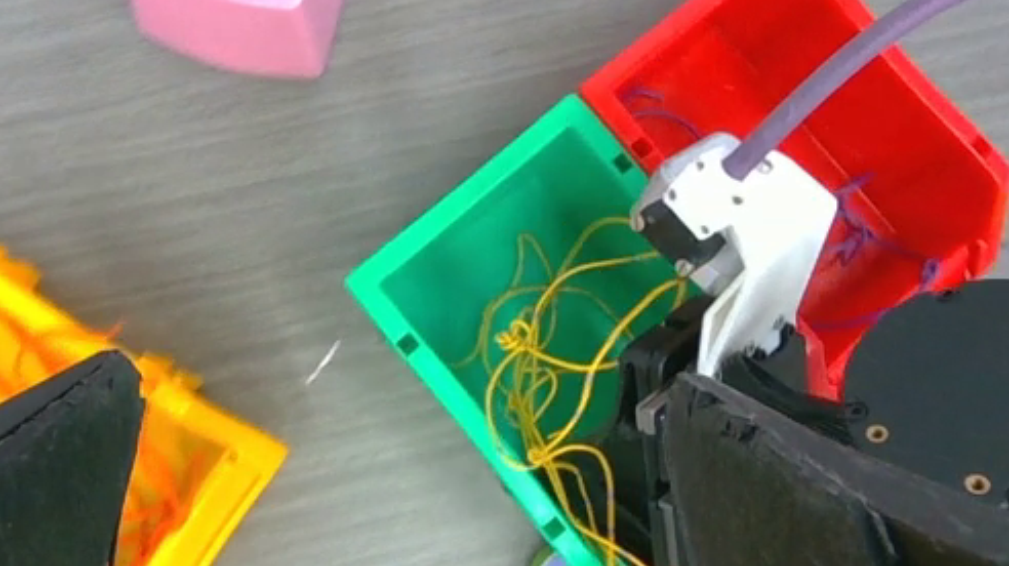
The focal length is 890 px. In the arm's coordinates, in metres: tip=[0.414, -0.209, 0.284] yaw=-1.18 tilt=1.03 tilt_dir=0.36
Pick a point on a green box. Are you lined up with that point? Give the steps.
Green box: pixel (560, 181)
Where the gripper would land if lowered straight down: (380, 407)
Offset right in the image: about 0.082 m
Offset up in the image: about 0.104 m
Image right, in the arm's axes = (cos(yaw), sin(yaw)) = (cos(-1.18), sin(-1.18)) = (0.381, -0.925)
Image up, in the arm's axes = (-sin(yaw), cos(yaw)) = (0.925, 0.381)
Move = offset right * image right + offset up * image up = 0.082 * (0.381, -0.925) + 0.104 * (0.925, 0.381) = (0.127, -0.036) m
Target = tip + move = (0.414, -0.209) + (0.127, -0.036) = (0.541, -0.245) m
Length of the move = sqrt(0.127^2 + (-0.036)^2) = 0.132 m
Lined up (within 0.02 m)? 0.132 >= 0.02, so no
